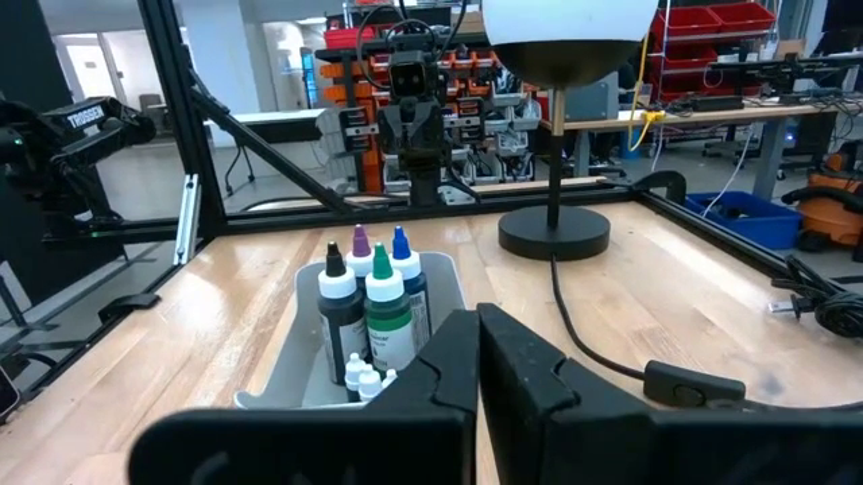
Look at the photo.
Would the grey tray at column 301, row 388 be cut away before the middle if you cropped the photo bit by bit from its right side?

no

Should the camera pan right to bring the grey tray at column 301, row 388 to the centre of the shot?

no

